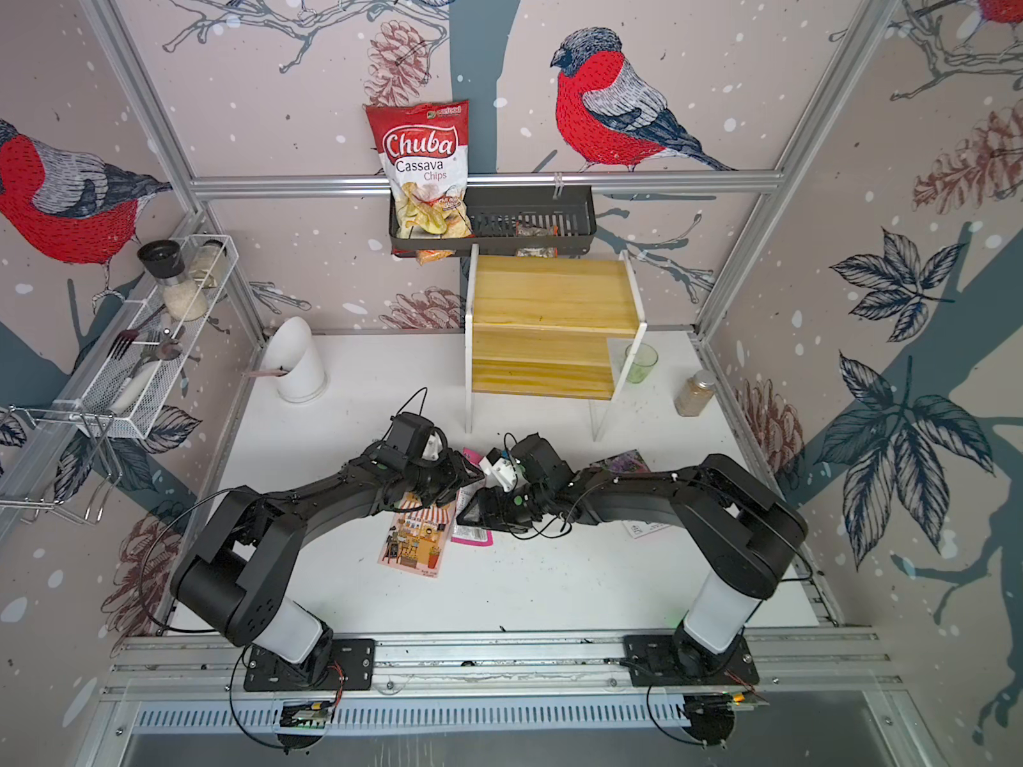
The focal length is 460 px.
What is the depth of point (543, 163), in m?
0.97
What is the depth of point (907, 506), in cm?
71.4
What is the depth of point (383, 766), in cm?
67.0
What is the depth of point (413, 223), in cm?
88.3
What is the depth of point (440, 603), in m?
0.82
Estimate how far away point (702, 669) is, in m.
0.65
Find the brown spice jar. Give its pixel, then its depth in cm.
(695, 394), 99.9 cm
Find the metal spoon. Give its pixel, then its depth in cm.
(169, 349), 71.9 cm
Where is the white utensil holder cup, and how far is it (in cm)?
(289, 345), 106.0 cm
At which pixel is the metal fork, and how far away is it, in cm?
(124, 341), 71.7 cm
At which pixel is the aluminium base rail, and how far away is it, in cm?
(444, 682), 73.6 cm
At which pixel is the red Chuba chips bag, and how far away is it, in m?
(422, 147), 0.830 m
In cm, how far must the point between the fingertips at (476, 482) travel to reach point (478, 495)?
7.0
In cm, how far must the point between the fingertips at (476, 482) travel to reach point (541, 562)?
18.7
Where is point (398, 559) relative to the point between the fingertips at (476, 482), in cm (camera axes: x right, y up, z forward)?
-14.4, -13.7, -1.8
